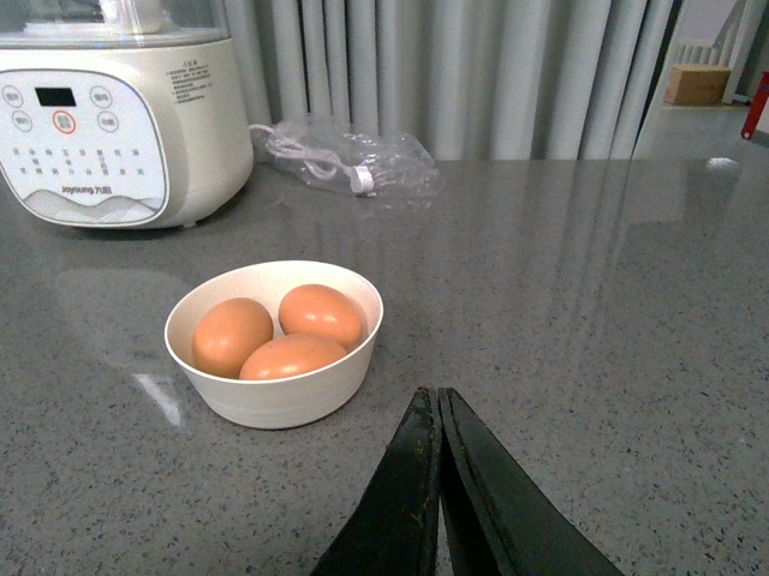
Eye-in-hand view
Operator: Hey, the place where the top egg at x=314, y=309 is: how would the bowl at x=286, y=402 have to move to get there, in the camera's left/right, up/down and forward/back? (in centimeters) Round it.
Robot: 1 centimetre to the right, 4 centimetres up and 5 centimetres forward
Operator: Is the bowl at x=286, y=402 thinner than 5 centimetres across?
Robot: no
